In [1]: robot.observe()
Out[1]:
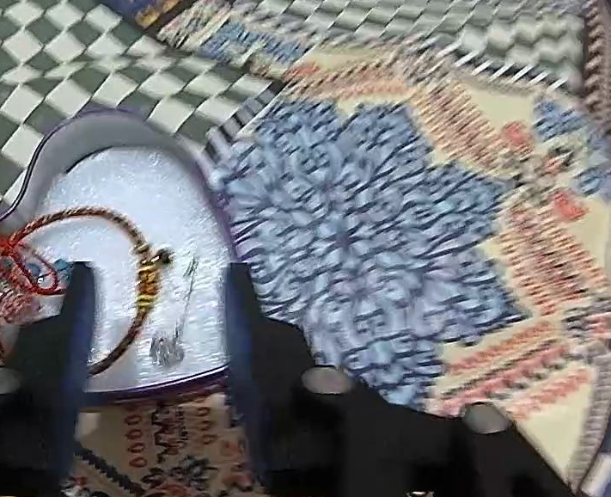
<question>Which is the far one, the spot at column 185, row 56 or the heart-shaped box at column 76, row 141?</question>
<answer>spot at column 185, row 56</answer>
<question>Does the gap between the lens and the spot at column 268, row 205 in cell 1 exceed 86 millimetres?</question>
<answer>yes</answer>
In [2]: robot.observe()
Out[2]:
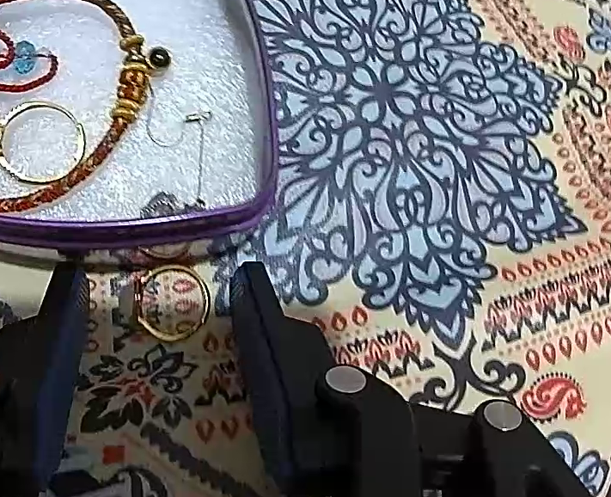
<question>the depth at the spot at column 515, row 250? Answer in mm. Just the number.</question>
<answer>138</answer>
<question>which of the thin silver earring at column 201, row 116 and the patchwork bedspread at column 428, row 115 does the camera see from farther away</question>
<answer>patchwork bedspread</answer>
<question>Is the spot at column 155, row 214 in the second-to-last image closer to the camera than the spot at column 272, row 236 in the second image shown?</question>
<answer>no</answer>
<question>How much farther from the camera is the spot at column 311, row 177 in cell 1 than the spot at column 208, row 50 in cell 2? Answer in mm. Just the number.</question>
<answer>82</answer>
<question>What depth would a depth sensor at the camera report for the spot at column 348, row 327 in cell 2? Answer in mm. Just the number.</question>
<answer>124</answer>
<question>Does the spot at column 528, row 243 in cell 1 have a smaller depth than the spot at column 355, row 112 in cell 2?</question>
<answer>no</answer>
